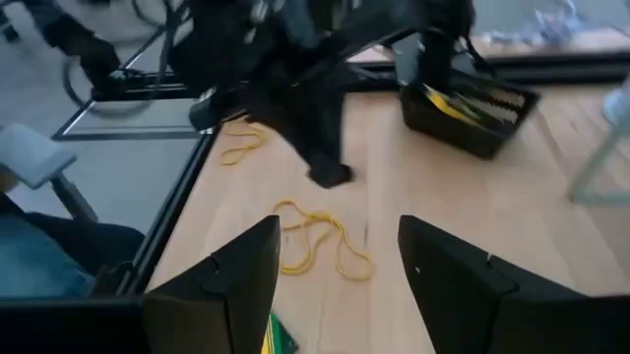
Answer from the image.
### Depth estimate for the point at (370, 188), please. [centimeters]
Roughly 40.2 cm

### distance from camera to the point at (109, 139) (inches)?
Roughly 79.1 in

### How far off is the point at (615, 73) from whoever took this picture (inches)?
Roughly 19.4 in

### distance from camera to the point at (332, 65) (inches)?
Roughly 8.1 in

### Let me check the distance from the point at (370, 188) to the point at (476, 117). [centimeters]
Roughly 15.8 cm

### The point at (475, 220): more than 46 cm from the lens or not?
No

